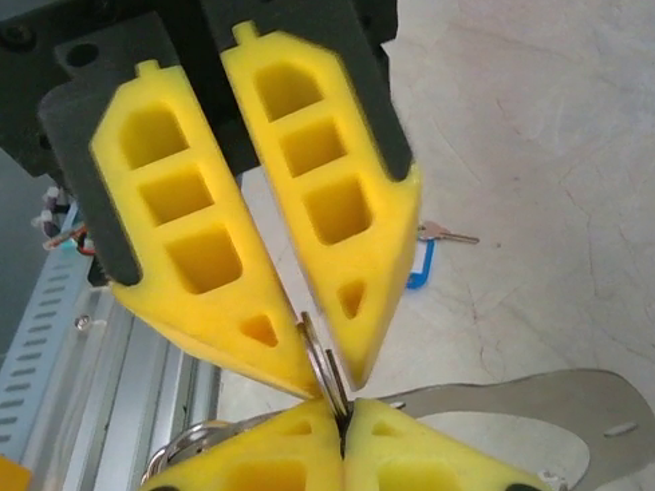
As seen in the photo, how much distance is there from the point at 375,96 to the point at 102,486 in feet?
0.91

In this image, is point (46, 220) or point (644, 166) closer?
point (644, 166)

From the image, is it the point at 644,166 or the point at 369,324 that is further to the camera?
the point at 644,166

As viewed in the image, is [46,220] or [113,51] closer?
[113,51]

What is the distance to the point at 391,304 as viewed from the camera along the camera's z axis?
0.308 ft

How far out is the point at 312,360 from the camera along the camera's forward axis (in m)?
0.09

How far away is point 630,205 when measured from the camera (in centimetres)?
32.3

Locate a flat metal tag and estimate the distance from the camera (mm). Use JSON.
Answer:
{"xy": [568, 426], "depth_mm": 249}

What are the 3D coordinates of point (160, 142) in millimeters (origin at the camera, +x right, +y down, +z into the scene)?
(-31, -19, 99)

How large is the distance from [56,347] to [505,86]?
1.280ft

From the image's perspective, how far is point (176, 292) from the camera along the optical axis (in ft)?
0.29

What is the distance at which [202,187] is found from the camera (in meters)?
0.10

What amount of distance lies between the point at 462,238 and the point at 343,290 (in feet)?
0.85

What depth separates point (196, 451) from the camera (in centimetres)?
28.2

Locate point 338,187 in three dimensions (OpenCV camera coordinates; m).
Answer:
(0.002, -0.010, 0.092)

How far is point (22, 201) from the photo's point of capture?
0.47 meters

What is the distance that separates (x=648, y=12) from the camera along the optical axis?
0.45 m

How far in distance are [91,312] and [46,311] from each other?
3.8cm

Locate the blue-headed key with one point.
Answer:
(421, 264)
